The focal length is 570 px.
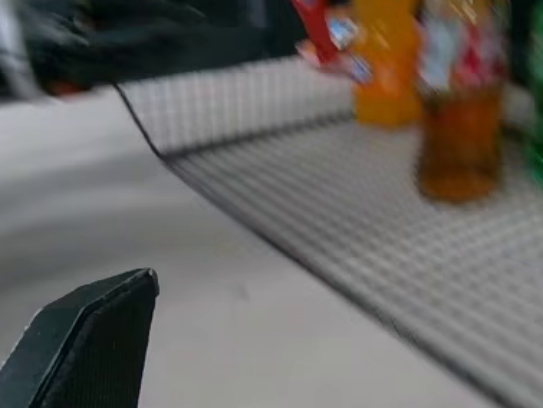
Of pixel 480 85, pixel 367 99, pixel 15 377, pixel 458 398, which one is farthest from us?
pixel 367 99

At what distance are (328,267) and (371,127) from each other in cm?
24.7

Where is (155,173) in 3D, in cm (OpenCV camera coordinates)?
(-8.9, -2.4, 44.6)

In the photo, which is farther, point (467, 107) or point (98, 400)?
point (467, 107)

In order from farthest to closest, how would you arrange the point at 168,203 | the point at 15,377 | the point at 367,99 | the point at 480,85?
1. the point at 367,99
2. the point at 168,203
3. the point at 480,85
4. the point at 15,377

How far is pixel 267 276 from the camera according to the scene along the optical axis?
0.289 m

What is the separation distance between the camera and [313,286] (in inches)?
10.87

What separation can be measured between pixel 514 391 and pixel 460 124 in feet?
0.593

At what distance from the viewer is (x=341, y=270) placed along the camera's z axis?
28.8 centimetres

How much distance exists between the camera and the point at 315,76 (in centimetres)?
71.8

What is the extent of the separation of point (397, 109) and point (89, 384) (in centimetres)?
45.6

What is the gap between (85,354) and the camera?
0.234ft

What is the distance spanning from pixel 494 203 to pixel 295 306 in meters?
0.163

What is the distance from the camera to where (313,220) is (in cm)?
34.6

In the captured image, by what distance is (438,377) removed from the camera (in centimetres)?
20.7

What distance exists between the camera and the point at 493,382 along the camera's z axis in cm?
20.0

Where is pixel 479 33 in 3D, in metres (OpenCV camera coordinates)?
(0.118, -0.096, 0.319)

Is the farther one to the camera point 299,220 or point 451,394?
point 299,220

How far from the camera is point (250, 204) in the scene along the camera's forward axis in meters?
0.376

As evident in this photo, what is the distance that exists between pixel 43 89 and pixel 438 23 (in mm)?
227

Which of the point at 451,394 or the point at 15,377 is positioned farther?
the point at 451,394

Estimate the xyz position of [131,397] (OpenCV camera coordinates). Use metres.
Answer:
(-0.021, 0.030, 0.086)
